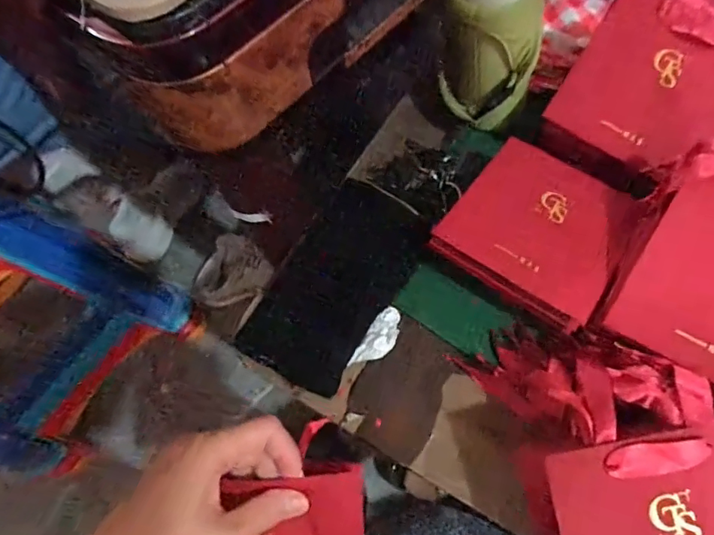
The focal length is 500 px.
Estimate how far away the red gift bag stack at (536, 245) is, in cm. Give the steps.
Edges: (463, 193), (614, 277)
Physical size ≈ 14.7 cm
Size in pixels = √((614 - 463)² + (277 - 193)²) = 173 px
Distance = focal length × physical size / size in pixels = 500 × 14.7 / 173 = 42.5 cm
